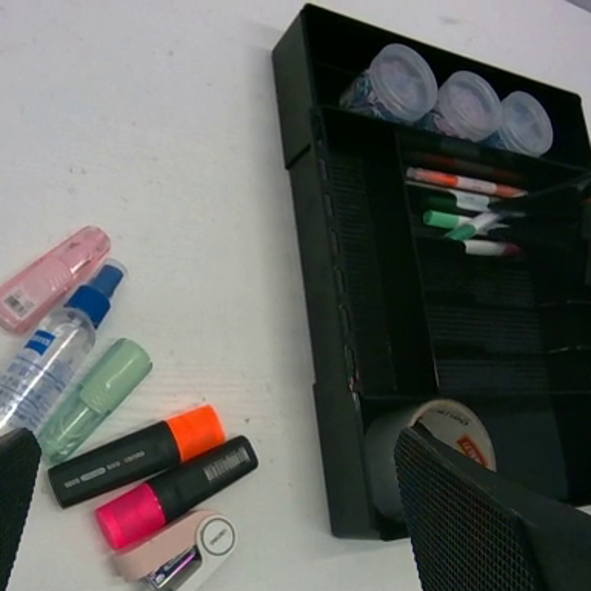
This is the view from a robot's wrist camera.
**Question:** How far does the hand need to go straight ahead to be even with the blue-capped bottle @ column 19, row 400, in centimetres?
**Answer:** 11.5 cm

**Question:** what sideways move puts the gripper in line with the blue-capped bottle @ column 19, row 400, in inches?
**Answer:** Left by 4.2 in

